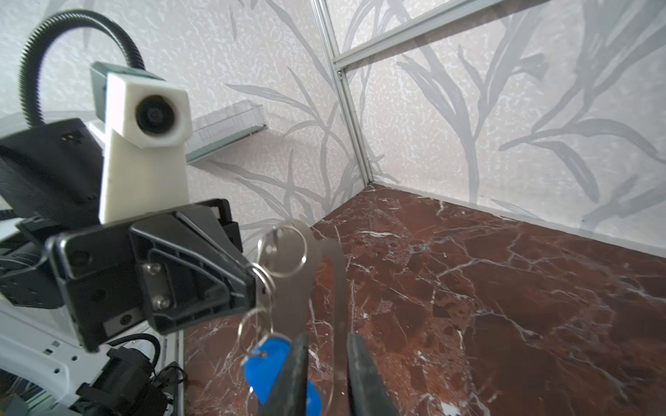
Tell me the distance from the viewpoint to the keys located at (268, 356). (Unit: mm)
In this image, the depth of the keys located at (268, 356) is roughly 103mm.

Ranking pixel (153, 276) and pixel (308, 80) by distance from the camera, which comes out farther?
Checking pixel (153, 276) against pixel (308, 80), the farther from the camera turns out to be pixel (308, 80).

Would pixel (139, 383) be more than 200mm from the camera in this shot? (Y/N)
Y.

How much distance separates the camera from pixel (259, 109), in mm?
Pixel (259, 109) appears at a camera distance of 572mm.

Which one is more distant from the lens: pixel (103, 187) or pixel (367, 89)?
Looking at pixel (103, 187) and pixel (367, 89), the one further back is pixel (367, 89).

